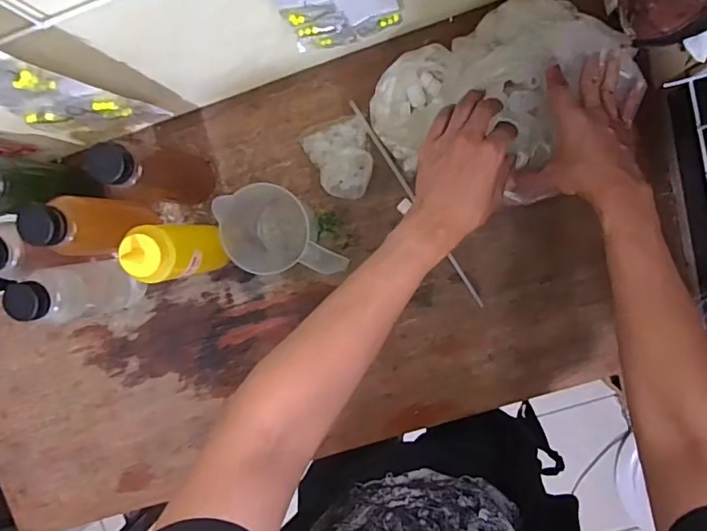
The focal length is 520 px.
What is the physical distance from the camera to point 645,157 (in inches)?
29.38

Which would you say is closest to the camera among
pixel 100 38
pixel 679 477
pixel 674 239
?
pixel 679 477

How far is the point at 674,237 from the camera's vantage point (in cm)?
72.7

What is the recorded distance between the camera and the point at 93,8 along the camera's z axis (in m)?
0.420

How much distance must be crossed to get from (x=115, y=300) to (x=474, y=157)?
519mm

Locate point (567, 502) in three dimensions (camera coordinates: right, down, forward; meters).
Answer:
(0.268, 0.296, 0.611)

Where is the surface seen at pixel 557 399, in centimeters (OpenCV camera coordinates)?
(56.1, 36.8, 135.7)

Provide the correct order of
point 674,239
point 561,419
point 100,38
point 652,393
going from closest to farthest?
point 652,393, point 100,38, point 674,239, point 561,419

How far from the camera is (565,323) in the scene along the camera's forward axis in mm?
652

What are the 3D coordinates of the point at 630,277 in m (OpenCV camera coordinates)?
(0.248, 0.011, 0.444)

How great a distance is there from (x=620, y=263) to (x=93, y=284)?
2.038 ft

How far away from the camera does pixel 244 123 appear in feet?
2.289

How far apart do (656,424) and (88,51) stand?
22.98 inches

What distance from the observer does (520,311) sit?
26.48 inches

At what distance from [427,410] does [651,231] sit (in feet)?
1.238

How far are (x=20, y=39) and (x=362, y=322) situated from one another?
1.117ft

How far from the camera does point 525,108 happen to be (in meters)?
0.597

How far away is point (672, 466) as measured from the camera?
367 millimetres

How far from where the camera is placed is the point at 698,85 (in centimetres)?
59.5

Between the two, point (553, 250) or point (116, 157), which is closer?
point (116, 157)

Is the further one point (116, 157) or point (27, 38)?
point (116, 157)

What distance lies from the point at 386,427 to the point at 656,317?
0.397 m
